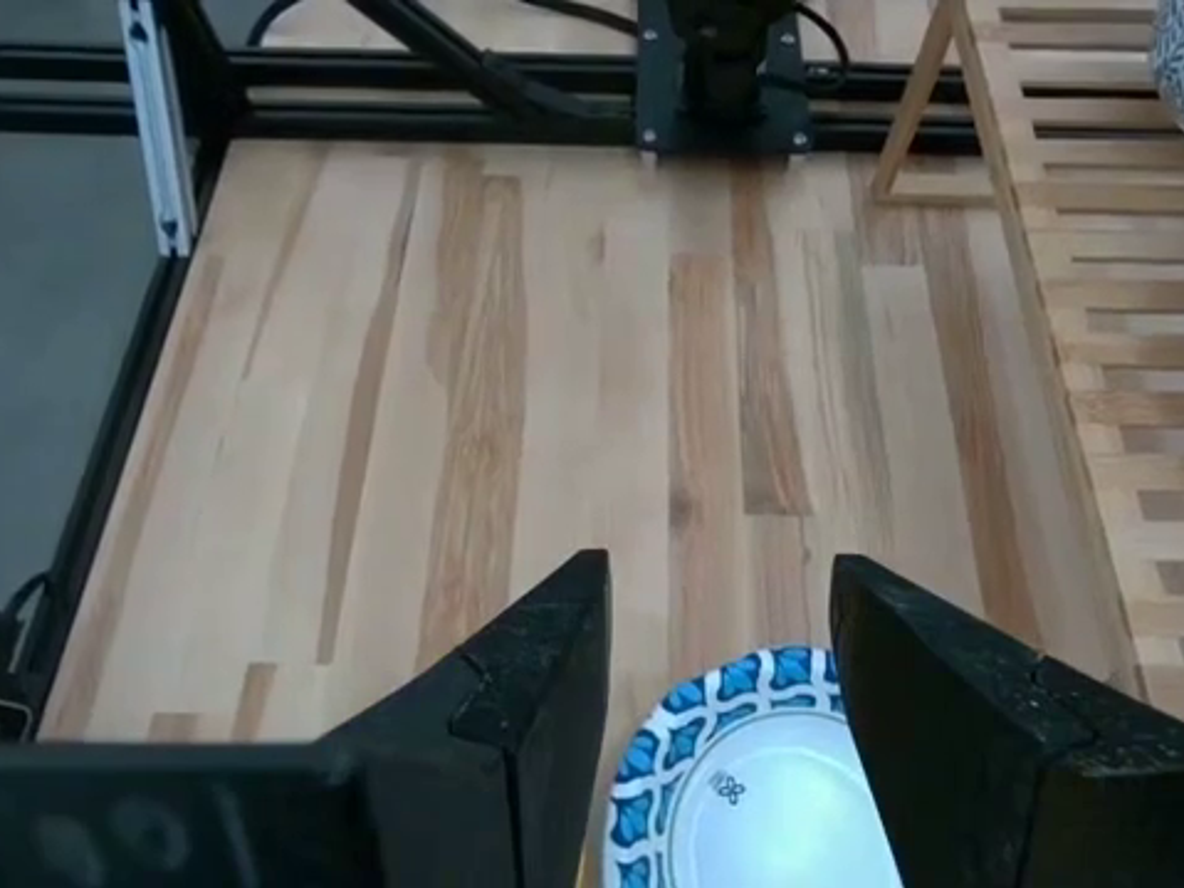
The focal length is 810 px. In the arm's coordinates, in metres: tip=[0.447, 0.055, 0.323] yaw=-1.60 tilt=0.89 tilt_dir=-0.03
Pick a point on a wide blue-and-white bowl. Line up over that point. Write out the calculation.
Wide blue-and-white bowl: pixel (760, 790)
Going straight down, the gripper lands at: (669, 828)
Offset right in the picture ≈ 0.045 m
Offset up in the picture ≈ 0.018 m
Picture right, in the arm's axes = (cos(yaw), sin(yaw)) = (cos(-1.60), sin(-1.60)) = (-0.029, -1.000)
Picture up, in the arm's axes = (-sin(yaw), cos(yaw)) = (1.000, -0.029)
Move = offset right · picture right + offset up · picture up = 0.045 · (-0.029, -1.000) + 0.018 · (1.000, -0.029) = (0.017, -0.046) m
New position = tip + move = (0.447, 0.055) + (0.017, -0.046) = (0.464, 0.009) m
Distance to move = √(0.017² + (-0.046)²) = 0.049 m
Lined up before the move (within 0.02 m)? 0.049 ≥ 0.02, so no
